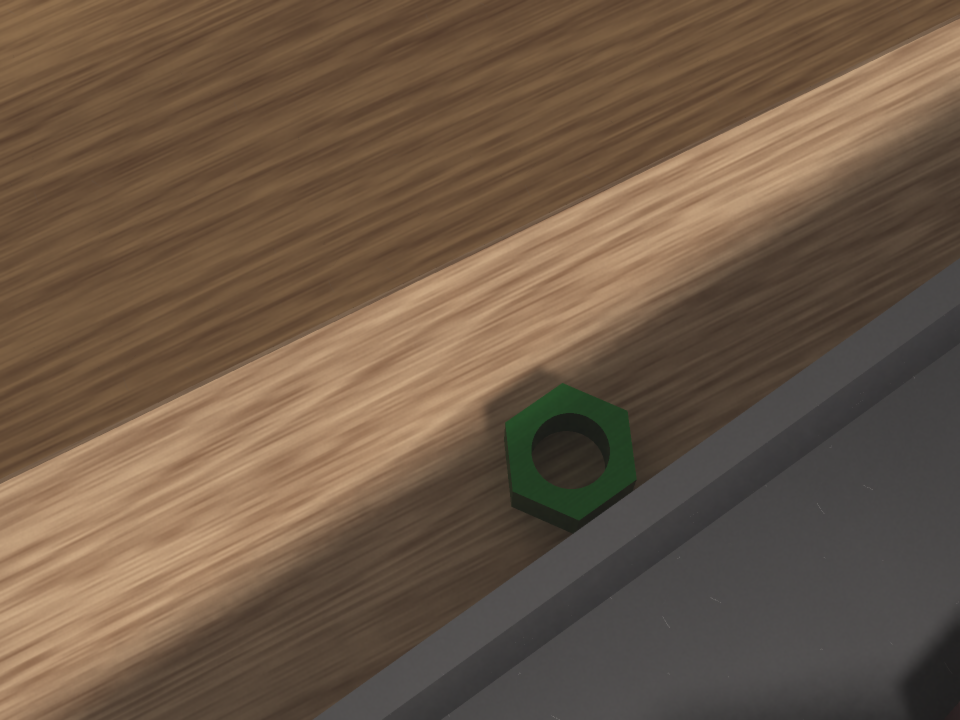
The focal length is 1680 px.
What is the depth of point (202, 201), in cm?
133.1
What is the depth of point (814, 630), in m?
0.43
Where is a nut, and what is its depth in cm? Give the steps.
Pixel: (581, 420)
Opposite edges: (507, 465), (632, 451)
Size in pixels = √((632 - 507)² + (465 - 451)²) = 126 px
Real size ≈ 3.2 cm
Depth = focal length · real size / size in pixels = 1680 · 3.2 / 126 = 42.7 cm
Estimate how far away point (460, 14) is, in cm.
138.5
